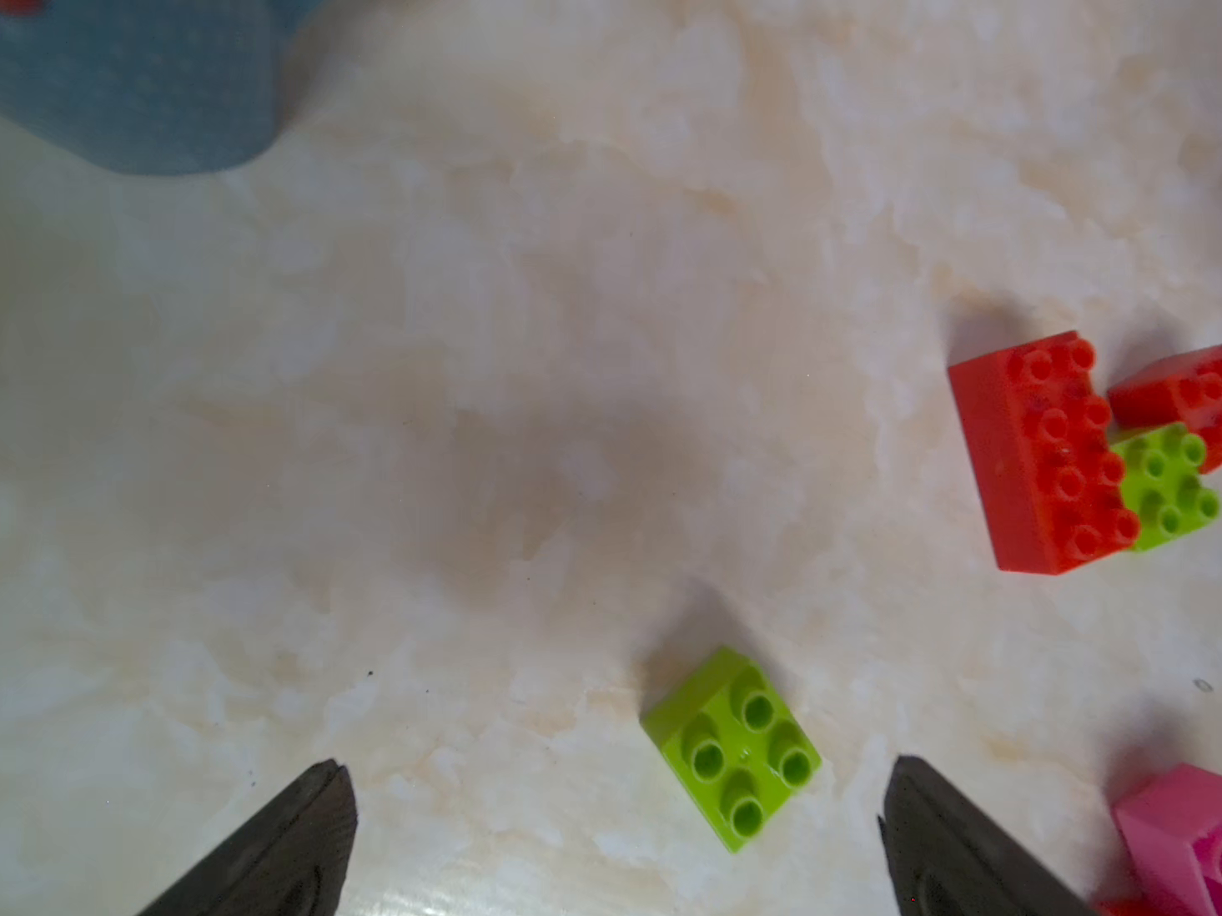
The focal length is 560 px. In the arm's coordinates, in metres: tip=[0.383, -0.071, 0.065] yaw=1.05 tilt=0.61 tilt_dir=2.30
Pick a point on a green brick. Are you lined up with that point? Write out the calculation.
Green brick: at (739, 752)
Where the gripper would land if lowered vertically: (564, 708)
Gap right in the picture ≈ 0.040 m
Gap up in the picture ≈ -0.007 m
Picture right, in the arm's axes = (cos(yaw), sin(yaw)) = (cos(1.05), sin(1.05)) = (0.498, 0.867)
Picture up, in the arm's axes = (-sin(yaw), cos(yaw)) = (-0.867, 0.498)
Move = gap right × picture right + gap up × picture up = 0.040 × (0.498, 0.867) + (-0.007) × (-0.867, 0.498) = (0.026, 0.031) m
Goal = tip + move = (0.383, -0.071) + (0.026, 0.031) = (0.409, -0.040) m
Length of the move = √(0.026² + 0.031²) = 0.040 m
Lined up (within 0.02 m)? 0.040 ≥ 0.02, so no
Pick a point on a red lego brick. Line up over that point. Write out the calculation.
Red lego brick: at (1033, 419)
Where the gripper would land if lowered vertically: (564, 708)
Gap right in the picture ≈ 0.132 m
Gap up in the picture ≈ 0.073 m
Picture right, in the arm's axes = (cos(yaw), sin(yaw)) = (cos(1.05), sin(1.05)) = (0.498, 0.867)
Picture up, in the arm's axes = (-sin(yaw), cos(yaw)) = (-0.867, 0.498)
Move = gap right × picture right + gap up × picture up = 0.132 × (0.498, 0.867) + 0.073 × (-0.867, 0.498) = (0.002, 0.151) m
Goal = tip + move = (0.383, -0.071) + (0.002, 0.151) = (0.385, 0.080) m
Length of the move = √(0.002² + 0.151²) = 0.151 m
Lined up before moving (within 0.02 m)? 0.151 ≥ 0.02, so no
